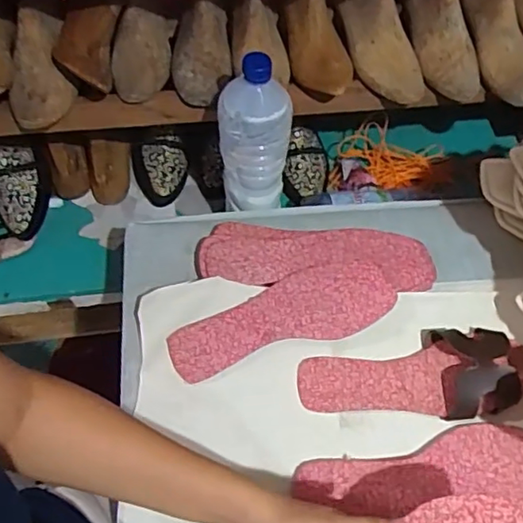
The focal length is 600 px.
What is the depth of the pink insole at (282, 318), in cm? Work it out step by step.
Edge pixels: (168, 351), (389, 284)
True size: about 24.4 cm
Size in pixels = sqrt((389 - 168)^2 + (351 - 284)^2) = 231 px
Depth = focal length * true size / size in pixels = 600 * 24.4 / 231 = 63.4 cm
